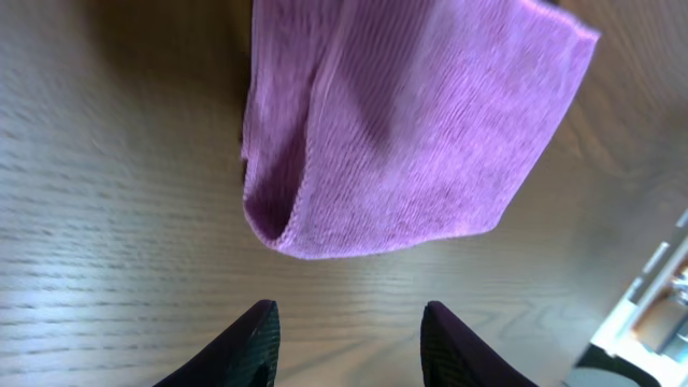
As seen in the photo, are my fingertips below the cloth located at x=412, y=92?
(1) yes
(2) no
1
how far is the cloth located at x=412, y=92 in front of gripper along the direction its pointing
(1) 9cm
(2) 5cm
2
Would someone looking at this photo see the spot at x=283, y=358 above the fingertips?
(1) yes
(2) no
2
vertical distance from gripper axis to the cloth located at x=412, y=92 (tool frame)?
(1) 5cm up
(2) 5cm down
1
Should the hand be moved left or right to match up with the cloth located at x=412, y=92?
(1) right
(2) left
1
